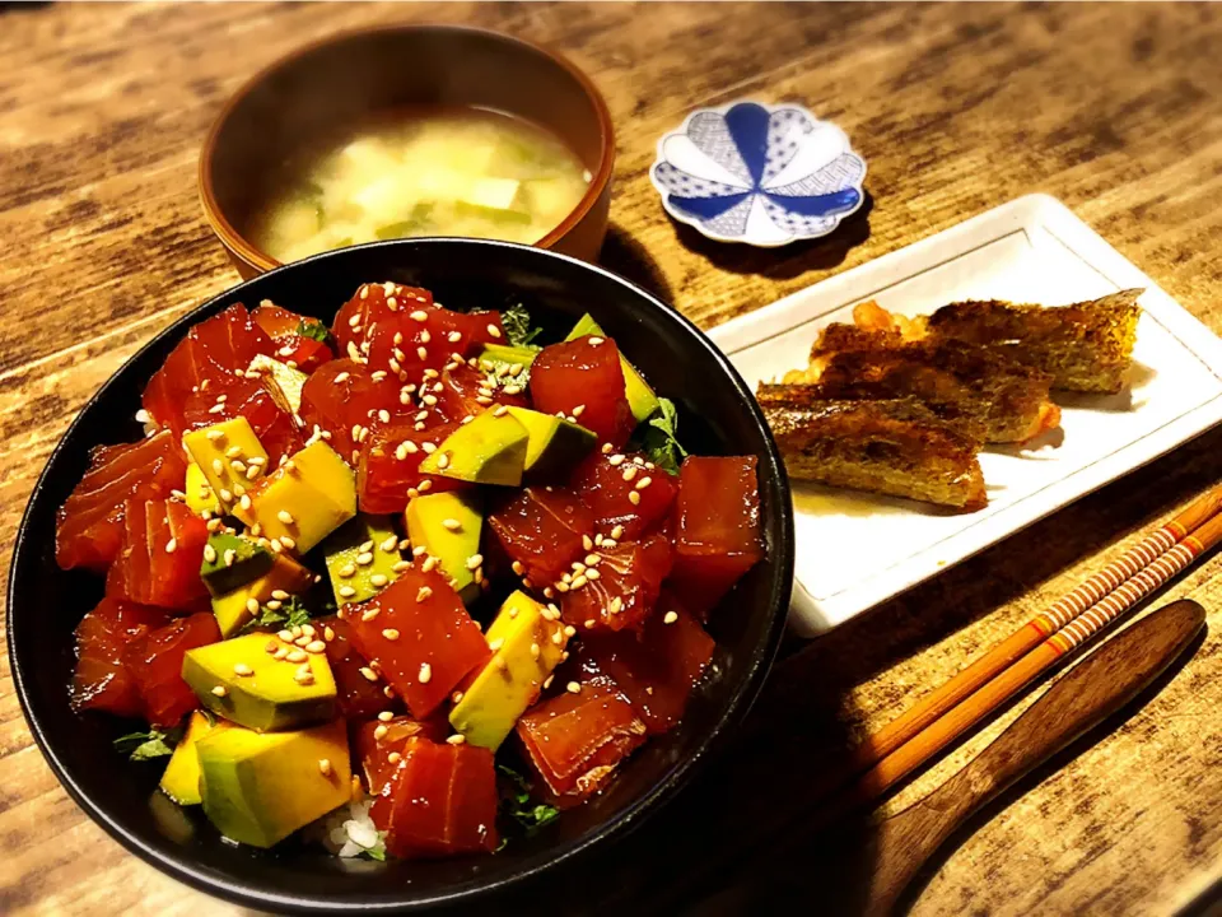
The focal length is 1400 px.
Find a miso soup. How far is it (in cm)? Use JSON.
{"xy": [423, 185], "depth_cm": 42.0}
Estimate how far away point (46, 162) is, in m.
0.476
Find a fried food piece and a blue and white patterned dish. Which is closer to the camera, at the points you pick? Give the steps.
Fried food piece: at (936, 381), depth ≈ 38.6 cm
Blue and white patterned dish: at (759, 173), depth ≈ 46.0 cm
Compare the depths: 38.6 < 46.0
Closer to the camera: fried food piece
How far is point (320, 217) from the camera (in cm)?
41.2
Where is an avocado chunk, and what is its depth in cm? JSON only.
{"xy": [511, 671], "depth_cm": 28.5}
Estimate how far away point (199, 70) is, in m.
0.514
